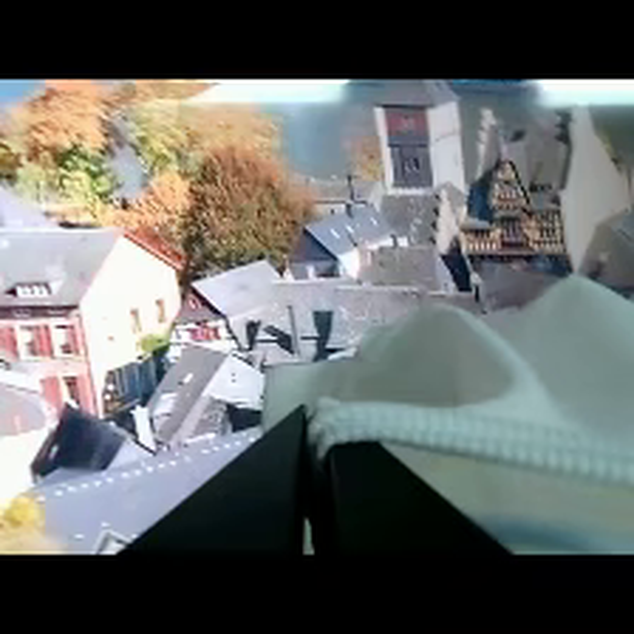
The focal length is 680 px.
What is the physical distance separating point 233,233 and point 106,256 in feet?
0.245

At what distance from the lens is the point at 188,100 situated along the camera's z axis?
0.389 metres

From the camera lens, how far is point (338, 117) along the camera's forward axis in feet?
1.391

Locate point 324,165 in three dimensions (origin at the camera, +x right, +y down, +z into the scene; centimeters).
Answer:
(1.7, -10.0, 42.1)

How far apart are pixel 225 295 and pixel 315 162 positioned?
0.101m

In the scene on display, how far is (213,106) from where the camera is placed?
1.296ft

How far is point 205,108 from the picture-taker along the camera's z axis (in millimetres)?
393

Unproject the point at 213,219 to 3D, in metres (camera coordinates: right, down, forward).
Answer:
(-0.048, -0.063, 0.398)

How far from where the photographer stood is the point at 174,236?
0.390 meters

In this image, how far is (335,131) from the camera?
0.423 meters

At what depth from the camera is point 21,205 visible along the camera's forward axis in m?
0.360

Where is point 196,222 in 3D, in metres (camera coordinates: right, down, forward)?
(-0.057, -0.061, 0.394)

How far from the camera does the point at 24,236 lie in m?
0.361

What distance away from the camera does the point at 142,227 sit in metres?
0.384
